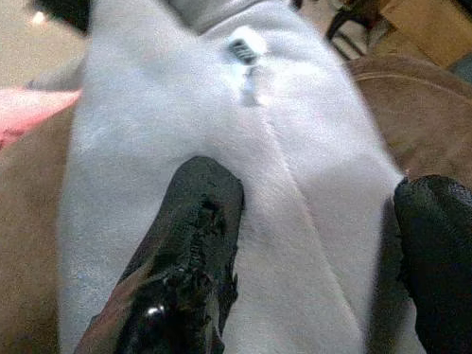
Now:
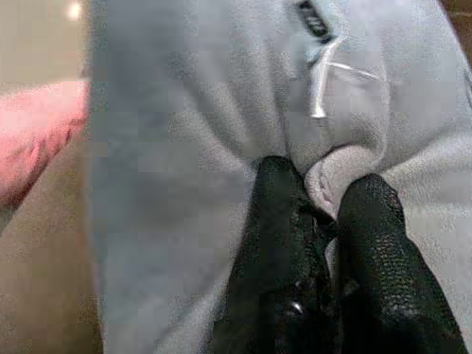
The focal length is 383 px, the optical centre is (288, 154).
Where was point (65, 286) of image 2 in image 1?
out of view
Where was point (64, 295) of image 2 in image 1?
out of view
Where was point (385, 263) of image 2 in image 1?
on the gripper
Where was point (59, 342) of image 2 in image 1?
out of view
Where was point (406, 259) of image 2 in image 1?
on the gripper
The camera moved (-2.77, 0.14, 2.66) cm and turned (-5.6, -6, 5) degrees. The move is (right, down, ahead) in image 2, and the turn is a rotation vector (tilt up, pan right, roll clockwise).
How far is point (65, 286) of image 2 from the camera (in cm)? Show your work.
In image 1: out of view, so can't triangulate
Depth by eye ≈ 33.1 cm
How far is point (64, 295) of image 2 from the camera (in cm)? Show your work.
In image 1: out of view, so can't triangulate
Depth by eye ≈ 32.7 cm
